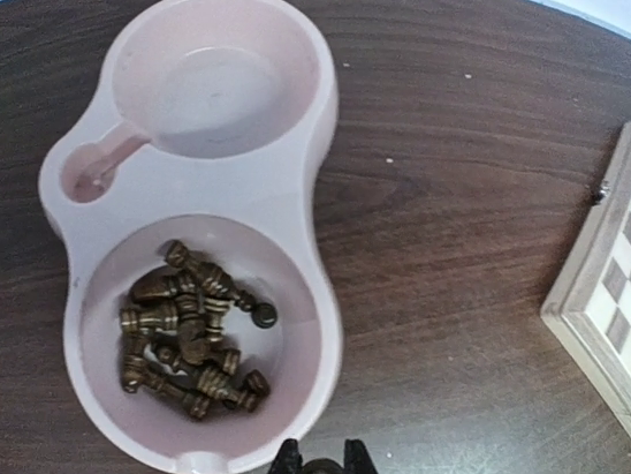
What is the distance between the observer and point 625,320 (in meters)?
0.255

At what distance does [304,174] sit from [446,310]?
13.6 cm

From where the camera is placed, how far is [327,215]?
0.250 m

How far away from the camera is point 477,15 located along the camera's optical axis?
326 millimetres

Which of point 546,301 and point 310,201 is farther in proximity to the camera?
point 546,301

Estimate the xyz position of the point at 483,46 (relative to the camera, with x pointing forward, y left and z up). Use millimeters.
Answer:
(316, -158, 182)

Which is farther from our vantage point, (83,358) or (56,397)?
(56,397)

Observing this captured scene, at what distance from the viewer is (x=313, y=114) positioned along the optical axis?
20.7 cm

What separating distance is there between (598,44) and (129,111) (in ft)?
1.759

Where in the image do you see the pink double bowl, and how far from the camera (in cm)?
(305, 216), 19.4 cm

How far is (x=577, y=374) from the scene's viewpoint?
10.31 inches

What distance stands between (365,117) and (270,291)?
0.144 meters

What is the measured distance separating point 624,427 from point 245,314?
366 mm

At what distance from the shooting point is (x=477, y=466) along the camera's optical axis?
0.231 m

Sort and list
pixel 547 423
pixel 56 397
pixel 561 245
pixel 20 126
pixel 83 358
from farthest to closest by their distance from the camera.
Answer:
1. pixel 561 245
2. pixel 547 423
3. pixel 20 126
4. pixel 56 397
5. pixel 83 358

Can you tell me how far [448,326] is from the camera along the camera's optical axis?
24.9 cm

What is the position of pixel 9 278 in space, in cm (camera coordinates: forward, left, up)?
(20.1, 20.3, -2.5)

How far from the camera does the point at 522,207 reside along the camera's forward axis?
28.3 cm
